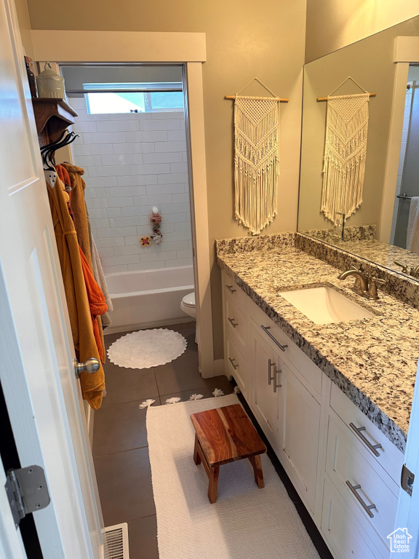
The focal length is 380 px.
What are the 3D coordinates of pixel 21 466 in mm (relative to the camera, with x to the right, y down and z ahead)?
(-294, 293, 598)

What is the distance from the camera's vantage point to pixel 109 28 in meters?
2.08

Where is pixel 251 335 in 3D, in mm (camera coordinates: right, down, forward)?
(233, 314, 2127)

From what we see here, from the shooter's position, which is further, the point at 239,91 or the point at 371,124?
the point at 239,91

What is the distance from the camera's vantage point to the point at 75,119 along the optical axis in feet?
12.5

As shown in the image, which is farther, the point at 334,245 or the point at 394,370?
the point at 334,245

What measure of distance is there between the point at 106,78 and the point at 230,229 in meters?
2.32

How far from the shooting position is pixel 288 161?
2559 mm

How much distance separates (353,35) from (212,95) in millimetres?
815

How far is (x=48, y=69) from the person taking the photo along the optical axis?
1386 millimetres

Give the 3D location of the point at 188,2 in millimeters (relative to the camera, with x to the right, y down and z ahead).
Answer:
(-120, -1543, 2131)

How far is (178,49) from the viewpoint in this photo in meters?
2.17

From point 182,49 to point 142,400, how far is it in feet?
7.20

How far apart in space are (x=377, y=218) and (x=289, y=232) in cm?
78

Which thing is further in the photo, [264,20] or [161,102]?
[161,102]

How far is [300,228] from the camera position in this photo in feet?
8.77

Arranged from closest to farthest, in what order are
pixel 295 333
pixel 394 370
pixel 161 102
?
pixel 394 370 < pixel 295 333 < pixel 161 102

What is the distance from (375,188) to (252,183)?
813mm

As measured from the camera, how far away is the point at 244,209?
2.55 m

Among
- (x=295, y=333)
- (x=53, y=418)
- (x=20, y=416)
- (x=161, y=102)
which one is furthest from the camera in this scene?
(x=161, y=102)

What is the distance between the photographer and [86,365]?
1.16 meters

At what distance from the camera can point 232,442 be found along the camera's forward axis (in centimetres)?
180

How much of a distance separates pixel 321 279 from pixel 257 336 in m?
0.47
